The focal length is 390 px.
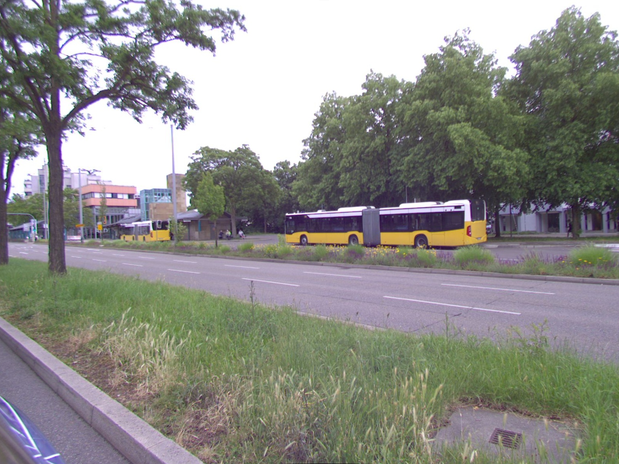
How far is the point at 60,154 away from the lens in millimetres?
11878

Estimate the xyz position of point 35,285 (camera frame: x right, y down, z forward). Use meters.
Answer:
(-6.51, 1.23, 9.50)

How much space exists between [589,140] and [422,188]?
38.8 ft

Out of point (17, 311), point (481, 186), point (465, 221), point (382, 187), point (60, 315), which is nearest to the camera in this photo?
point (60, 315)

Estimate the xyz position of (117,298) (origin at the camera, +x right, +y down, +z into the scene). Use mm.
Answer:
(-3631, 1228, 7509)

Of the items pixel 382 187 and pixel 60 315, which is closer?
pixel 60 315

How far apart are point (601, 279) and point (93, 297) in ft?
42.8

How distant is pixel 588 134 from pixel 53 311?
29836 millimetres

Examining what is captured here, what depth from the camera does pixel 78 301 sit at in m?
7.60

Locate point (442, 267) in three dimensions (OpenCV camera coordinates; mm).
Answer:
(5162, 1340, 14724)

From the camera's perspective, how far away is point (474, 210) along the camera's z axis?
23.2m

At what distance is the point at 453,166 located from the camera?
83.5 ft

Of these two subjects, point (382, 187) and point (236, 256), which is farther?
point (382, 187)

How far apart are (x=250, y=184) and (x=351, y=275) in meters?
37.9

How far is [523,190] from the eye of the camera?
84.1ft

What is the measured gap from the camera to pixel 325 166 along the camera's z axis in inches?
1508

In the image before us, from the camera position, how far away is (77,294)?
7748 mm

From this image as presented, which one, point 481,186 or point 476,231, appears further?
point 481,186

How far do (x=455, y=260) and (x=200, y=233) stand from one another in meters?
44.2

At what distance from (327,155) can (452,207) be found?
1924 centimetres

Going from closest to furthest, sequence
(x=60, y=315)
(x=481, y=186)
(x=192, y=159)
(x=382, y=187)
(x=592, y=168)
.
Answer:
(x=60, y=315)
(x=592, y=168)
(x=481, y=186)
(x=382, y=187)
(x=192, y=159)

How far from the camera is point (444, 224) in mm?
23807

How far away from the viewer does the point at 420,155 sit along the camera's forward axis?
27397mm
